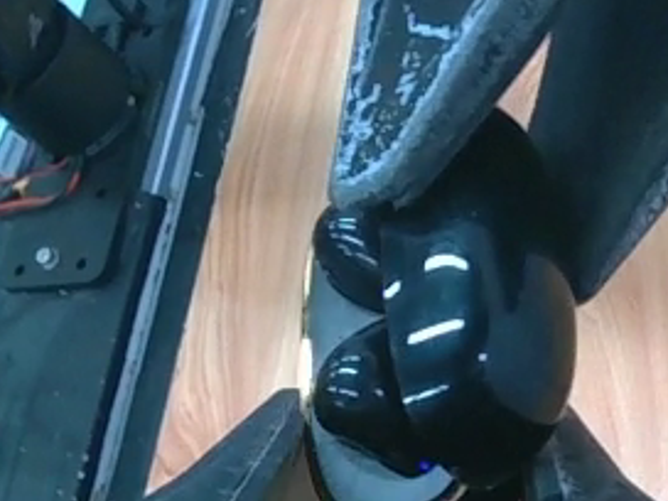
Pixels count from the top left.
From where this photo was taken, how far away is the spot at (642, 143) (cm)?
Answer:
12.1 centimetres
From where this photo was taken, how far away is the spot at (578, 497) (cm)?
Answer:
9.8 centimetres
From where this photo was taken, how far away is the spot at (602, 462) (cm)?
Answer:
10.9 centimetres
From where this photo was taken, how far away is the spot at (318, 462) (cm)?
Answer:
12.9 centimetres
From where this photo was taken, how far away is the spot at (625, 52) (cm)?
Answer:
12.6 centimetres
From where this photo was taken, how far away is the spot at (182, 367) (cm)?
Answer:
48.1 centimetres
